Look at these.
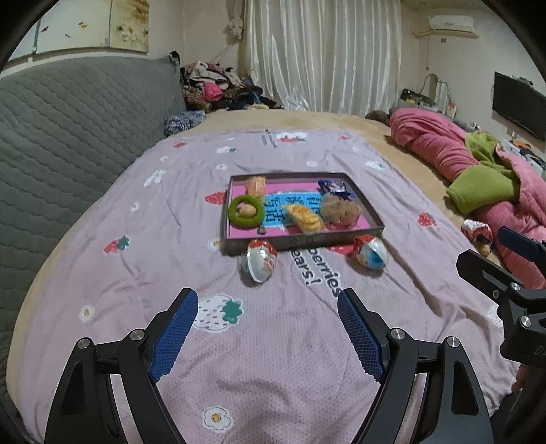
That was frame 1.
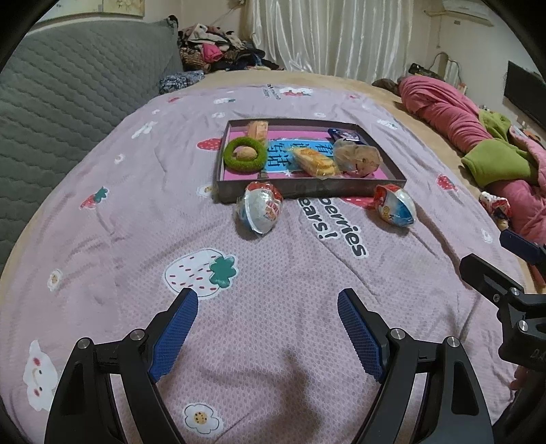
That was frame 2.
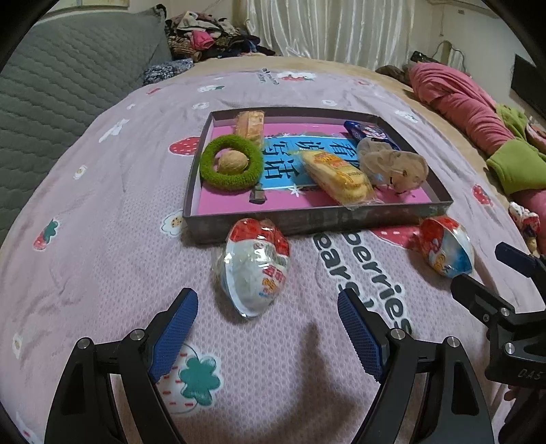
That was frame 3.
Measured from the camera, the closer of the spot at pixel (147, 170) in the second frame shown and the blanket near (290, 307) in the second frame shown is the blanket near (290, 307) in the second frame shown.
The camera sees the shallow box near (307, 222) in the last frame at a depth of 18.2 centimeters.
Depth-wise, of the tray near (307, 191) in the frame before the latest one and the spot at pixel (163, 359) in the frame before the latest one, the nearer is the spot at pixel (163, 359) in the frame before the latest one.
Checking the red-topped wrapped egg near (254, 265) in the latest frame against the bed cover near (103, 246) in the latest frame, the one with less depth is the red-topped wrapped egg.
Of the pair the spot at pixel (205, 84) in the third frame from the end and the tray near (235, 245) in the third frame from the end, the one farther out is the spot at pixel (205, 84) in the third frame from the end.
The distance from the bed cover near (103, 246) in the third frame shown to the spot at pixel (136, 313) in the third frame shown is 9.2 centimeters.
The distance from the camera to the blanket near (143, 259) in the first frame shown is 33.2 centimeters.
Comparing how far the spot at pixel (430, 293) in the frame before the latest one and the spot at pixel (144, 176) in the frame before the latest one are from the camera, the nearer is the spot at pixel (430, 293) in the frame before the latest one.
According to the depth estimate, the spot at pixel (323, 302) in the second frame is 18.8 centimeters from the camera.
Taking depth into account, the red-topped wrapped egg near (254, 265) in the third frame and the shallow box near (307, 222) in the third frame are 7.5 centimeters apart.
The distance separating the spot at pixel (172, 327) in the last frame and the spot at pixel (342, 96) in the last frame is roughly 55.0 centimeters.
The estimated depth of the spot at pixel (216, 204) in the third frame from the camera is 20.9 centimeters.
